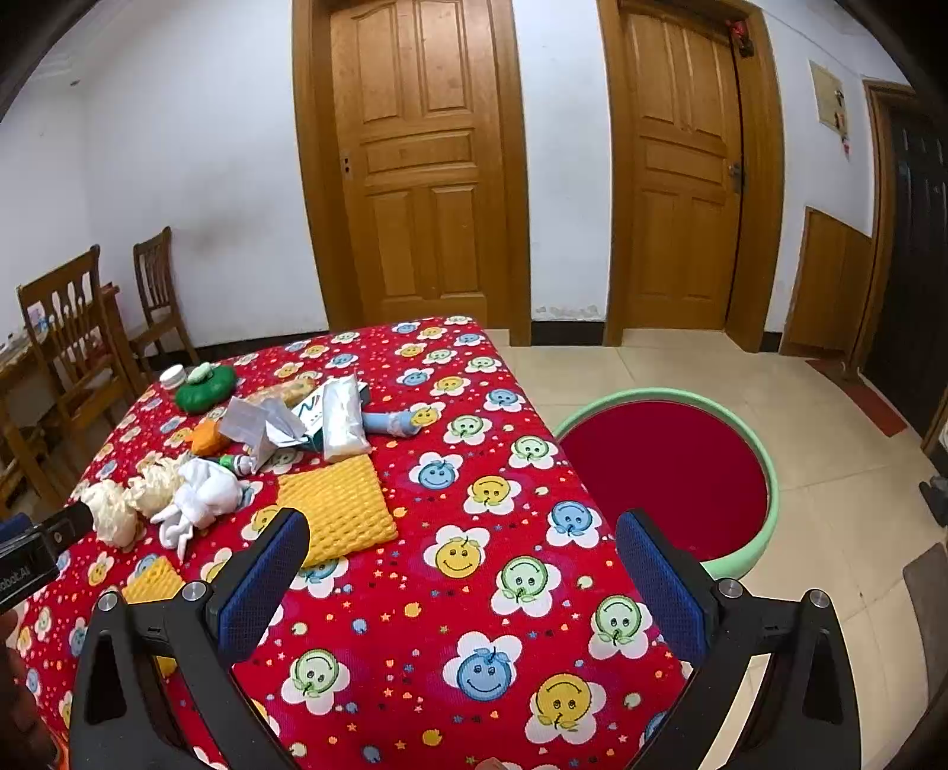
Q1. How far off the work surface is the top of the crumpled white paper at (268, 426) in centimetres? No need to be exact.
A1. 6cm

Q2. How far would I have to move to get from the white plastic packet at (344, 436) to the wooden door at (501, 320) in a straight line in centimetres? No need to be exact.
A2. 165cm

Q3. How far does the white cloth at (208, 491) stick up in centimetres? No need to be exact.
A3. 4cm

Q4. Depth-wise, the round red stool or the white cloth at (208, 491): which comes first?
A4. the white cloth

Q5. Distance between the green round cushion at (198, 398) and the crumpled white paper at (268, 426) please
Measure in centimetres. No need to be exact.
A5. 20cm

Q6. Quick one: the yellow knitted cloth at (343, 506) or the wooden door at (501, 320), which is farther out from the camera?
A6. the wooden door

